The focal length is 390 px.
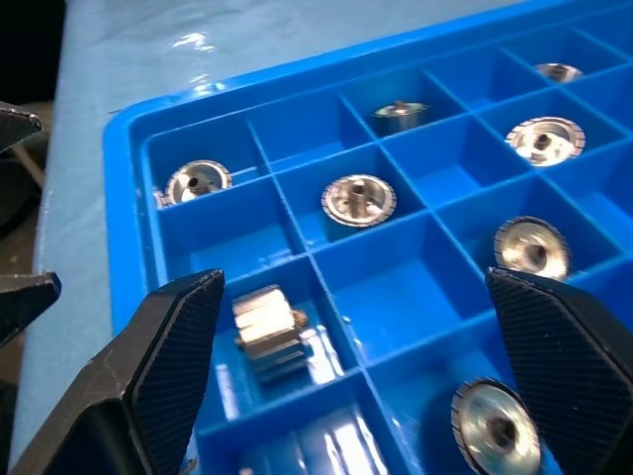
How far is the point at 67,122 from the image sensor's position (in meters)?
0.313

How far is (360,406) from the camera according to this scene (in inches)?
5.79

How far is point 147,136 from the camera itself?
0.194m

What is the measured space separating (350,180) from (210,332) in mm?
125

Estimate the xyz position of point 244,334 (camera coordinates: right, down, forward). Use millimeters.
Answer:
(-25, 37, 147)

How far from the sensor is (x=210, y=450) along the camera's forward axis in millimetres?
123

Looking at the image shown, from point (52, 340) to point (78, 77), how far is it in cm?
27.5

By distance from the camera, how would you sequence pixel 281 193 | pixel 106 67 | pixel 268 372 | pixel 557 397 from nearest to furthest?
pixel 557 397 < pixel 268 372 < pixel 281 193 < pixel 106 67

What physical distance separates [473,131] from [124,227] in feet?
0.589

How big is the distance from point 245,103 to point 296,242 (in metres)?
0.081

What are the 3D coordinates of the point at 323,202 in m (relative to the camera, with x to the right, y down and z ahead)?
(0.007, -0.017, 0.193)

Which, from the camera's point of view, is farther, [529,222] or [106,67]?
[106,67]

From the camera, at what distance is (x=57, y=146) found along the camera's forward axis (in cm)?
29.4

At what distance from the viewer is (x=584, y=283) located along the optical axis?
5.91 inches

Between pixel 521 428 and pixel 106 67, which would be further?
pixel 106 67

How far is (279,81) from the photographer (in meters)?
0.204

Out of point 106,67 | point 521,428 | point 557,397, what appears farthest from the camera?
point 106,67

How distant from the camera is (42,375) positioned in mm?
179

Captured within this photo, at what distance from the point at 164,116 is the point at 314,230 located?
9.4 centimetres

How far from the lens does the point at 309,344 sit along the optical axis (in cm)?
17.2

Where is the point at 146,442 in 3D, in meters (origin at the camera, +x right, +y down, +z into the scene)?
(-0.026, 0.033, 0.061)

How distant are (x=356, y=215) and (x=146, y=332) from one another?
133 mm
